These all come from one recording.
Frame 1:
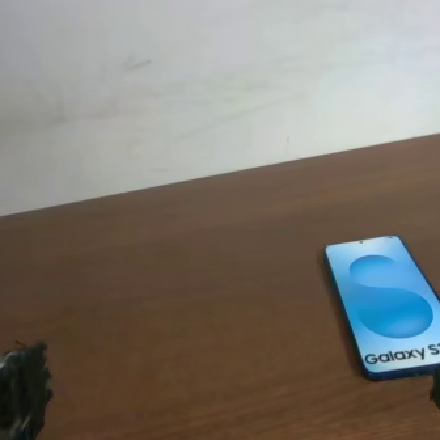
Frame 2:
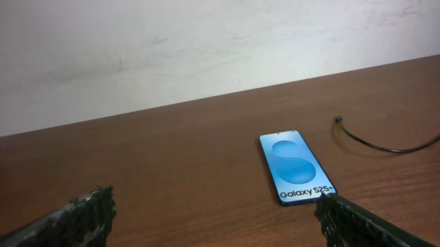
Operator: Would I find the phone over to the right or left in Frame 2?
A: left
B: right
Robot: B: right
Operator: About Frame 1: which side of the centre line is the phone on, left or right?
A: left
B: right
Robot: B: right
